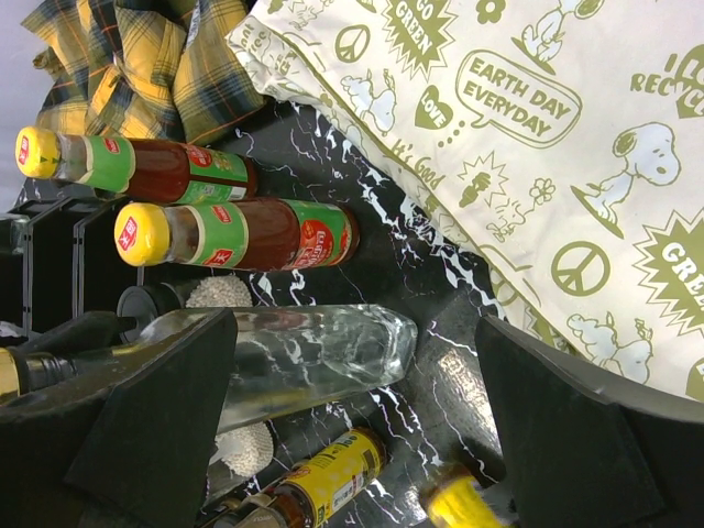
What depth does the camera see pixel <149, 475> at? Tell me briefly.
I'd estimate 0.090 meters.
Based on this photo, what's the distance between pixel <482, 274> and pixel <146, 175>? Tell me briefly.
I'd say 0.266 meters.
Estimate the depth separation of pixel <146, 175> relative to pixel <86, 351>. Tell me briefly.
That's about 0.148 meters.
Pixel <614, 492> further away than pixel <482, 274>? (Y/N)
N
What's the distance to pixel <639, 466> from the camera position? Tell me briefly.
0.062 meters, roughly.
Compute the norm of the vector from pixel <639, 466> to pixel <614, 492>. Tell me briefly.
It comes to 0.010 meters.
